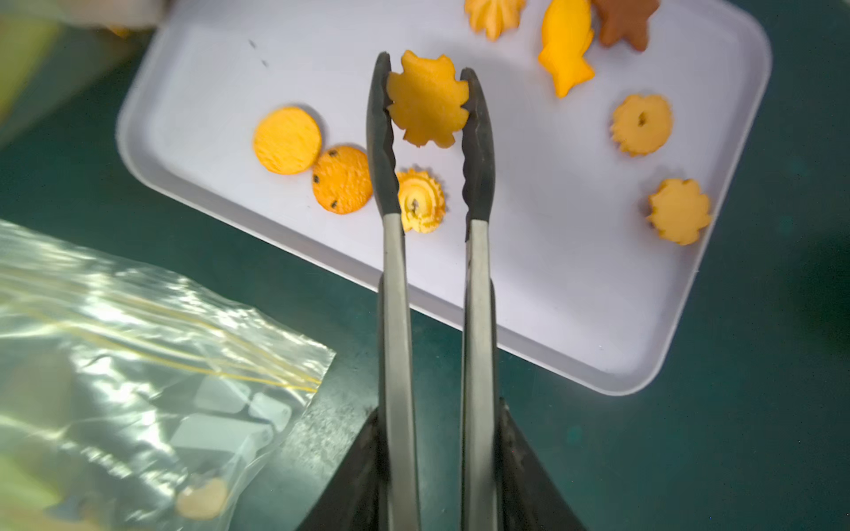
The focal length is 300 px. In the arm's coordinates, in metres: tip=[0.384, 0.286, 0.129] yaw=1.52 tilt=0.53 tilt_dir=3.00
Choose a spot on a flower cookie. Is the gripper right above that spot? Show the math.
Flower cookie: at (427, 103)
Going straight down, the gripper lands at: (428, 348)
Offset right in the picture ≈ -0.004 m
Offset up in the picture ≈ 0.111 m
Picture right, in the arm's axes = (cos(yaw), sin(yaw)) = (cos(1.52), sin(1.52)) = (0.051, 0.999)
Picture up, in the arm's axes = (-sin(yaw), cos(yaw)) = (-0.999, 0.051)
Move = offset right × picture right + offset up × picture up = -0.004 × (0.051, 0.999) + 0.111 × (-0.999, 0.051) = (-0.111, 0.002) m
Goal = tip + move = (0.384, 0.286) + (-0.111, 0.002) = (0.273, 0.288) m
Length of the move = √((-0.111)² + 0.002²) = 0.111 m
Lined up (within 0.02 m)? 0.111 ≥ 0.02, so no
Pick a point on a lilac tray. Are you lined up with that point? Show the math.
Lilac tray: at (552, 298)
Going straight down, the gripper lands at: (428, 348)
Offset right in the picture ≈ 0.086 m
Offset up in the picture ≈ 0.032 m
Picture right, in the arm's axes = (cos(yaw), sin(yaw)) = (cos(1.52), sin(1.52)) = (0.051, 0.999)
Picture up, in the arm's axes = (-sin(yaw), cos(yaw)) = (-0.999, 0.051)
Move = offset right × picture right + offset up × picture up = 0.086 × (0.051, 0.999) + 0.032 × (-0.999, 0.051) = (-0.028, 0.088) m
Goal = tip + move = (0.384, 0.286) + (-0.028, 0.088) = (0.356, 0.374) m
Length of the move = √((-0.028)² + 0.088²) = 0.092 m
Lined up (within 0.02 m)? 0.092 ≥ 0.02, so no
